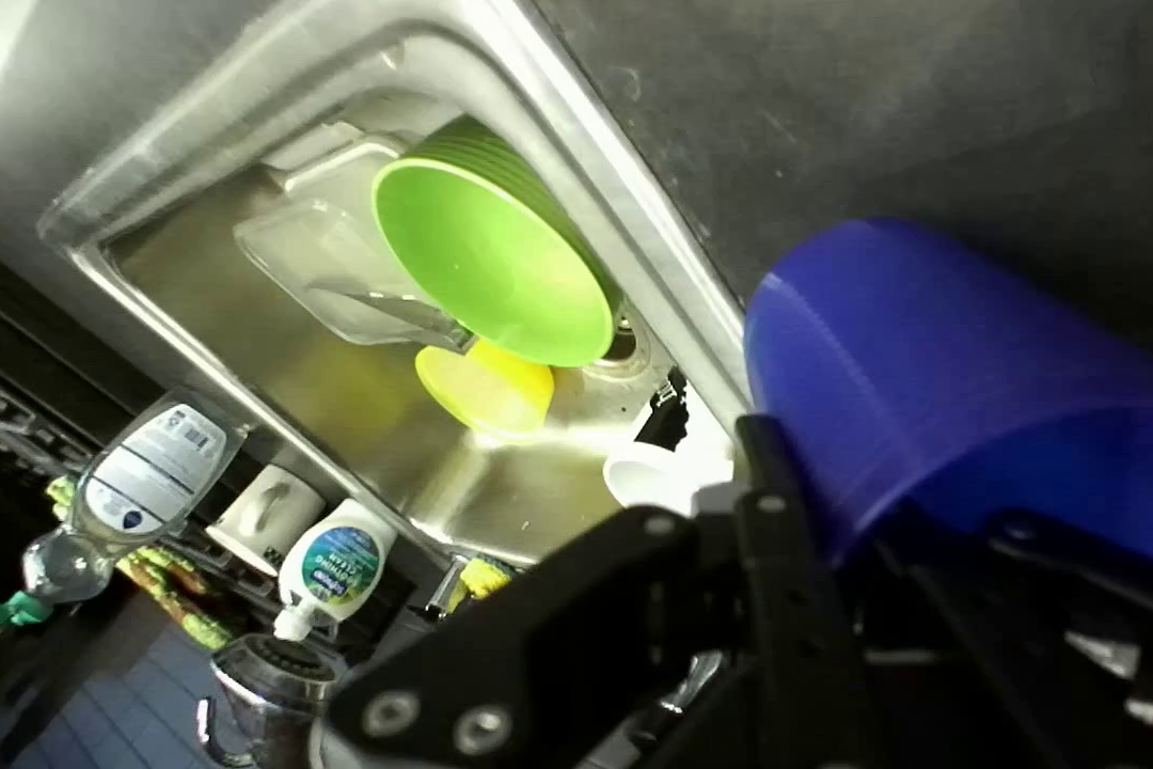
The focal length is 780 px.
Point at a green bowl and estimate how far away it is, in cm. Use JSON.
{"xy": [485, 238], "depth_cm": 41.1}
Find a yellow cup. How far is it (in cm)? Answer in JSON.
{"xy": [494, 388], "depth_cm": 63.0}
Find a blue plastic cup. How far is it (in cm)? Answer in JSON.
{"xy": [959, 398], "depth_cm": 12.2}
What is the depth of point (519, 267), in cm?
41.9
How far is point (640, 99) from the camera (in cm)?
21.5
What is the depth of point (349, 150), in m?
0.51
